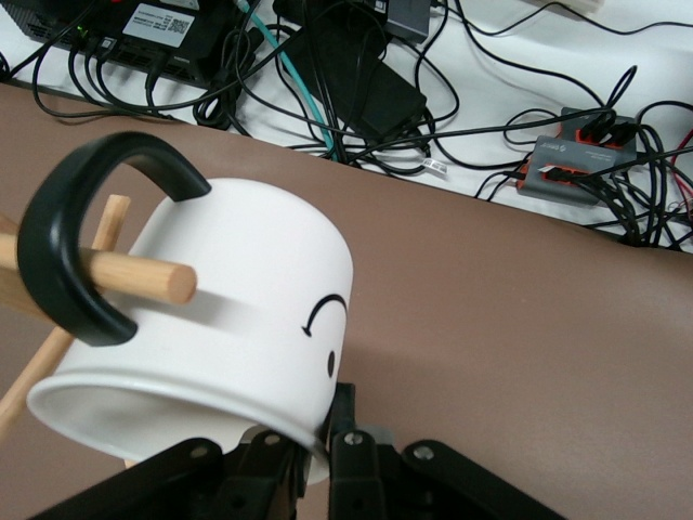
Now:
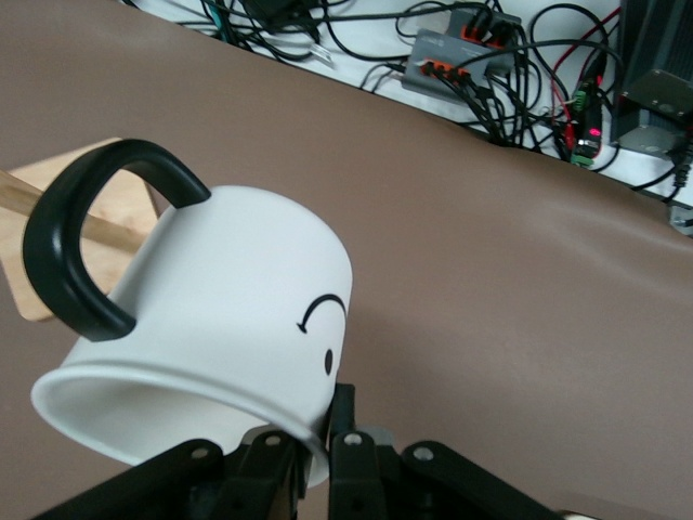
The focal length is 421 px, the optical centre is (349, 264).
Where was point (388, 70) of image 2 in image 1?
[504, 178]
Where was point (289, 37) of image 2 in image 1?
[398, 153]
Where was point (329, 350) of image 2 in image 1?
moved
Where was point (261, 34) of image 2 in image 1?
[372, 152]
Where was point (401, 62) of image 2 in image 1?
[515, 168]
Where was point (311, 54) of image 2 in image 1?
[423, 168]
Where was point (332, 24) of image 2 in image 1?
[440, 139]
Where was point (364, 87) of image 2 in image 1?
[479, 195]
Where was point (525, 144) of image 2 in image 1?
[661, 243]
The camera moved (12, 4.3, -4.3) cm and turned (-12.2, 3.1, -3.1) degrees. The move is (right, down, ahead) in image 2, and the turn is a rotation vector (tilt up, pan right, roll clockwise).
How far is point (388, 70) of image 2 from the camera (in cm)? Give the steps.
In image 1: (504, 178)
Lens distortion: small
Without the rotation = (504, 178) rotated by (12.2, -3.1, 3.1) degrees = (495, 90)
Parallax in x = 495 − 388 = 107 px
Pixels from centre = 495 − 349 = 146 px
Depth = (focal length × move right − pixels from centre × move ahead) ÷ parallax = (421 × 12 − 146 × (-4.3)) ÷ 107 = (5052 − (-627.8)) ÷ 107 = 5679.8 ÷ 107 = 53.1 cm
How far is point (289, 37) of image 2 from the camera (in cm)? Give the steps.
In image 1: (398, 153)
Lens distortion: small
Without the rotation = (398, 153) rotated by (12.2, -3.1, 3.1) degrees = (387, 53)
Parallax in x = 387 − 289 = 98 px
Pixels from centre = 387 − 349 = 38 px
Depth = (focal length × move right − pixels from centre × move ahead) ÷ parallax = (421 × 12 − 38 × (-4.3)) ÷ 98 = (5052 − (-163.4)) ÷ 98 = 5215.4 ÷ 98 = 53.2 cm
